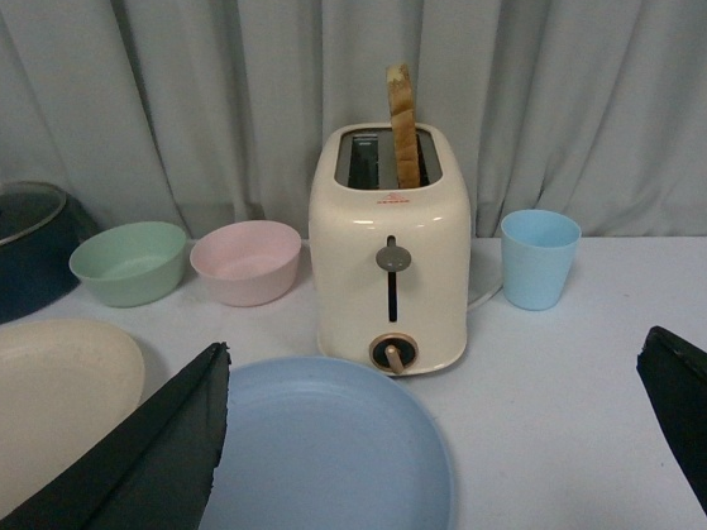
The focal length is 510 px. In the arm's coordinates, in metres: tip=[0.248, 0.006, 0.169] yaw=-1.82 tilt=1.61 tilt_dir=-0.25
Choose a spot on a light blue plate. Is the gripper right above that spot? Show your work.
Light blue plate: pixel (328, 456)
Spot straight below the gripper: below the picture
Gap right in the picture ≈ -0.050 m
Gap up in the picture ≈ 0.173 m
Picture right, in the arm's axes = (cos(yaw), sin(yaw)) = (cos(-1.82), sin(-1.82)) = (-0.247, -0.969)
Picture up, in the arm's axes = (-sin(yaw), cos(yaw)) = (0.969, -0.247)
Move = gap right · picture right + gap up · picture up = -0.050 · (-0.247, -0.969) + 0.173 · (0.969, -0.247) = (0.180, 0.006) m
Target = tip + move = (0.248, 0.006) + (0.180, 0.006) = (0.428, 0.012) m
Distance to move = √(0.180² + 0.006²) = 0.180 m
Lined up (within 0.02 m)? 0.180 ≥ 0.02, so no
